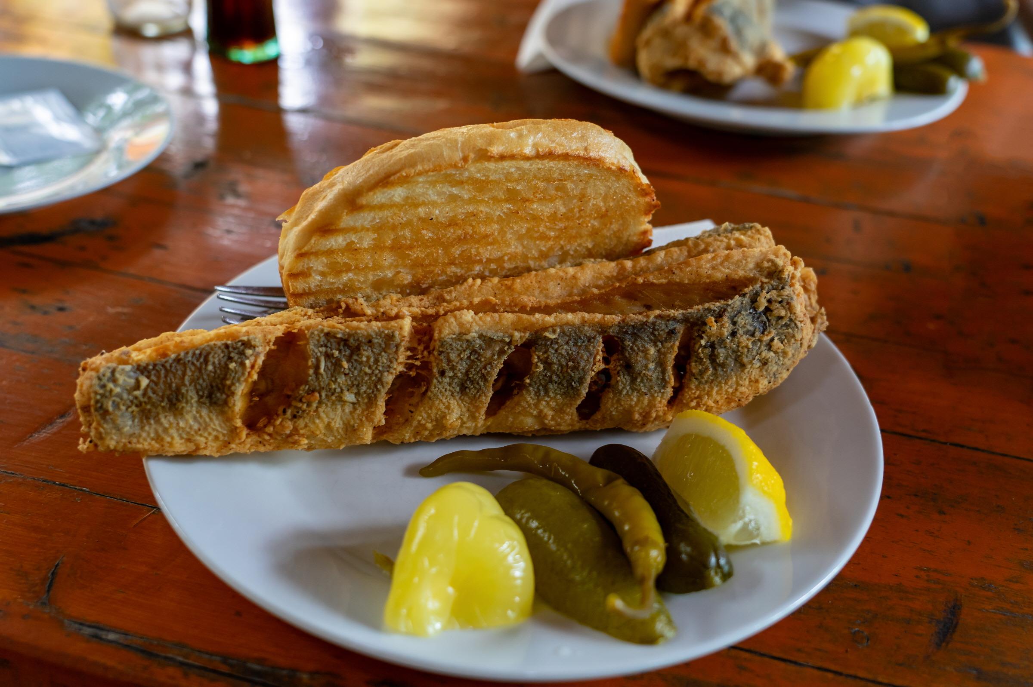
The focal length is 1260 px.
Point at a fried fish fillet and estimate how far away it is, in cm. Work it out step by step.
Location: (473, 361)
Edge pixels: (81, 412), (819, 315)
Span in the image = sqrt((819 - 81)**2 + (412 - 315)**2) = 744 px
Actual span ~ 26.3 cm
Distance from the camera = focal length * actual span / span in the image = 1260 * 26.3 / 744 = 44.5 cm
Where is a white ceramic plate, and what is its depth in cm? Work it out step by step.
Location: (377, 495)
Edge pixels: (186, 541), (873, 510)
Span in the image = sqrt((873 - 186)**2 + (541 - 510)**2) = 688 px
Actual span ~ 22.3 cm
Distance from the camera = focal length * actual span / span in the image = 1260 * 22.3 / 688 = 40.8 cm
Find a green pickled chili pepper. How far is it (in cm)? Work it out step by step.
Location: (593, 493)
Edge pixels: (455, 452), (665, 555)
Span in the image = sqrt((665 - 455)**2 + (555 - 452)**2) = 234 px
Actual span ~ 7.8 cm
Distance from the camera = focal length * actual span / span in the image = 1260 * 7.8 / 234 = 42.0 cm
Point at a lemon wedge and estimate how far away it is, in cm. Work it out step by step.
Location: (724, 479)
Edge pixels: (672, 423), (782, 541)
Span in the image = sqrt((782 - 672)**2 + (541 - 423)**2) = 161 px
Actual span ~ 5.3 cm
Distance from the camera = focal length * actual span / span in the image = 1260 * 5.3 / 161 = 41.5 cm
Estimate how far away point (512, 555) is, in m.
0.38
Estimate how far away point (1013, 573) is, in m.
0.43
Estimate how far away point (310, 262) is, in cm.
45.7
